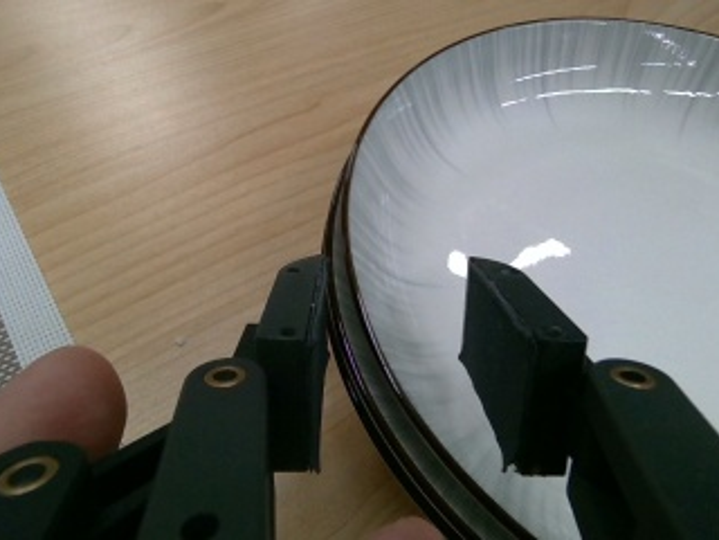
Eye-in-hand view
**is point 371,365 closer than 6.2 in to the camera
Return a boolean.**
true

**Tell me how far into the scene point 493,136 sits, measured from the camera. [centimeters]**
18.9 cm.

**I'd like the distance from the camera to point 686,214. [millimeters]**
Looks like 189 mm.

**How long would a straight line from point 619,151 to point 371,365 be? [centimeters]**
16.4 cm

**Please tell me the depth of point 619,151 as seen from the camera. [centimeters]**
Depth: 20.0 cm.

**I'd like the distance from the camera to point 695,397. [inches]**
Approximately 5.6 in.

